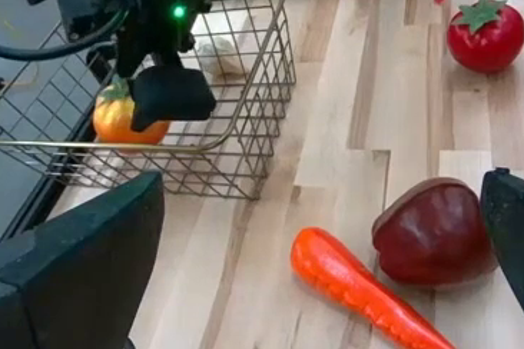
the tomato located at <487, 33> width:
69mm
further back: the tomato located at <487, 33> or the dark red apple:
the tomato
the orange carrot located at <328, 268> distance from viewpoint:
340mm
